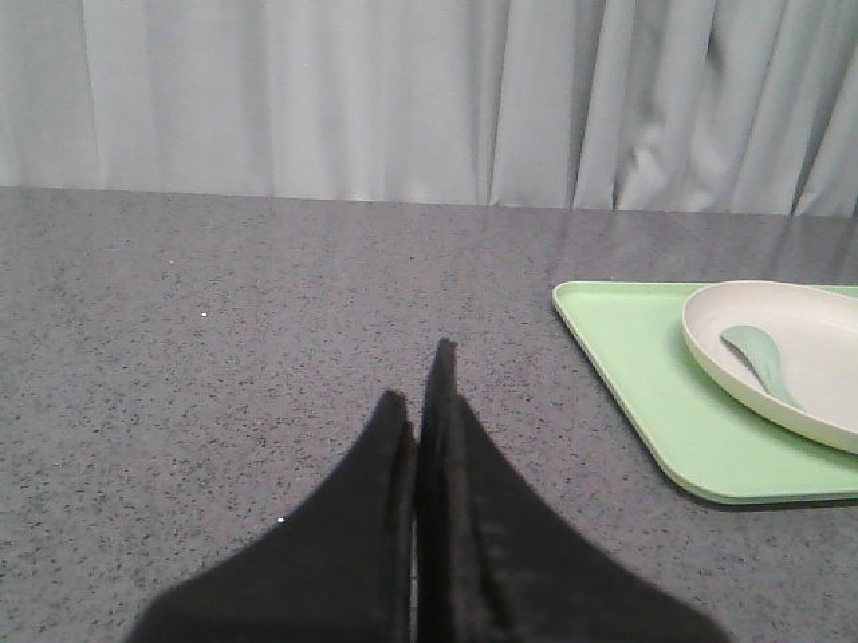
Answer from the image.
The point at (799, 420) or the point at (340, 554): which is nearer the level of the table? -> point at (799, 420)
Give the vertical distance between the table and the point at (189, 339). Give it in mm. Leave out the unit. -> 0
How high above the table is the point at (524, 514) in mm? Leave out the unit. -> 204
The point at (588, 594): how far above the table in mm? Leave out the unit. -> 211
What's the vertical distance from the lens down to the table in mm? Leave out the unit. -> 262
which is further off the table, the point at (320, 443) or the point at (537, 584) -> point at (537, 584)
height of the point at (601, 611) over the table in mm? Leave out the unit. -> 212
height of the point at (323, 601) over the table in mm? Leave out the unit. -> 211
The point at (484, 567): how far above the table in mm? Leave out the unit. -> 207
